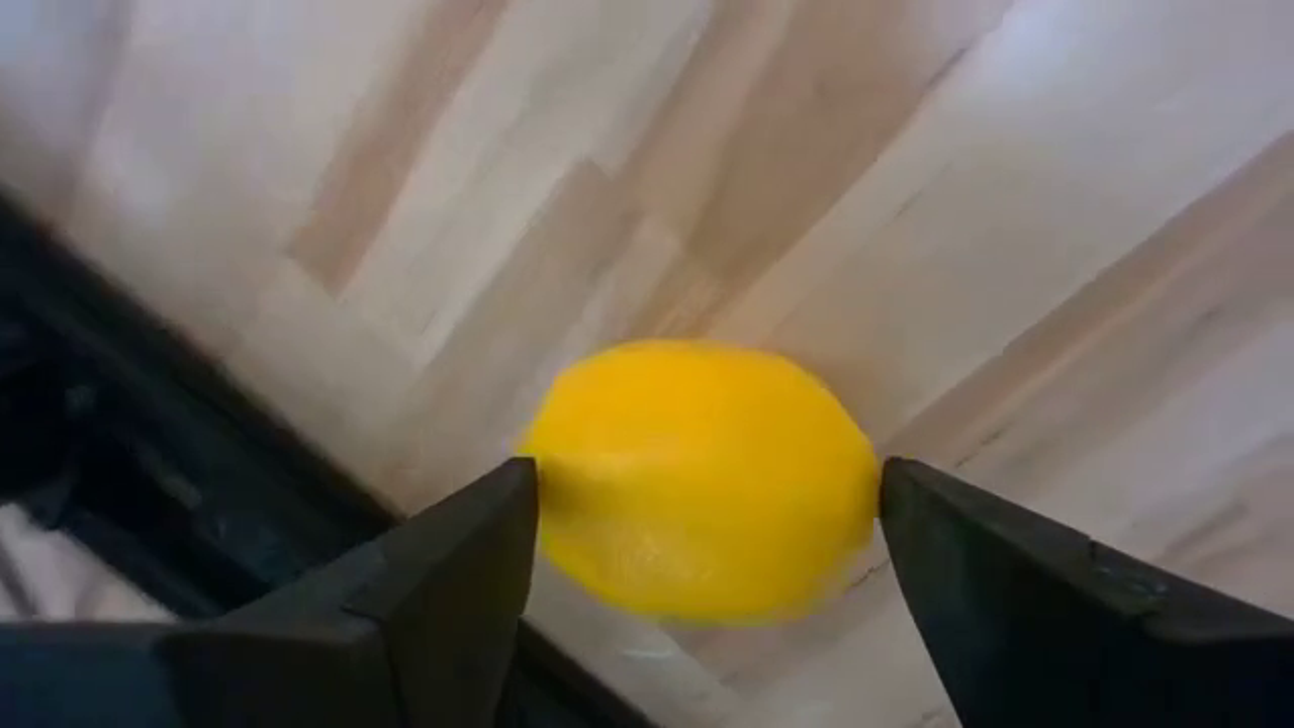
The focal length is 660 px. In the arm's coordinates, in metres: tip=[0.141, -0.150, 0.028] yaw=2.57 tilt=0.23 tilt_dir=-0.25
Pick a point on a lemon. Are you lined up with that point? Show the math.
Lemon: pixel (702, 480)
Where the gripper would land: (713, 484)
Offset right in the picture ≈ -0.002 m
Offset up in the picture ≈ 0.003 m
Picture right, in the arm's axes = (cos(yaw), sin(yaw)) = (cos(2.57), sin(2.57)) = (-0.841, 0.541)
Picture up, in the arm's axes = (-sin(yaw), cos(yaw)) = (-0.541, -0.841)
Move = offset right * picture right + offset up * picture up = -0.002 * (-0.841, 0.541) + 0.003 * (-0.541, -0.841) = (0.000, -0.004) m
New position = tip + move = (0.141, -0.150) + (0.000, -0.004) = (0.141, -0.154) m
Length of the move = sqrt(0.000^2 + (-0.004)^2) = 0.004 m
Lined up (within 0.02 m)? 0.004 < 0.02, so yes
